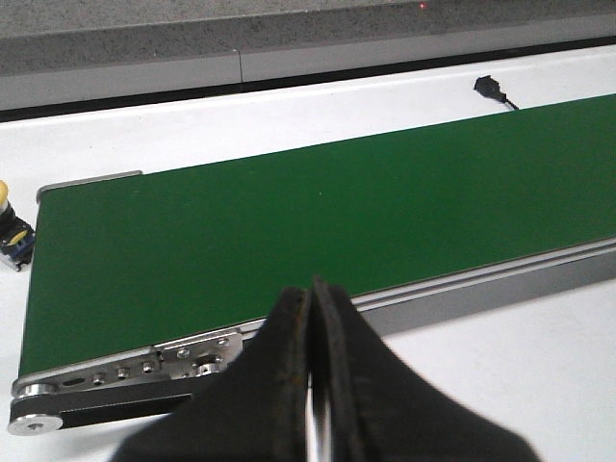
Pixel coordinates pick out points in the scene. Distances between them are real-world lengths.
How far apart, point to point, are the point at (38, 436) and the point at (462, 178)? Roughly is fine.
0.36 meters

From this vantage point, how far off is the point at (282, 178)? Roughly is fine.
0.38 meters

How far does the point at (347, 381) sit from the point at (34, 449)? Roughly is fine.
0.33 meters

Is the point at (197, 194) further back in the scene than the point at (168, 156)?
no

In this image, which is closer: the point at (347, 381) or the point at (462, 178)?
the point at (347, 381)

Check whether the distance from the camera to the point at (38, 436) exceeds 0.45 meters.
no

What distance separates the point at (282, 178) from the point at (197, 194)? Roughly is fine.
0.07 meters

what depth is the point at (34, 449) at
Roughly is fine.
0.31 meters

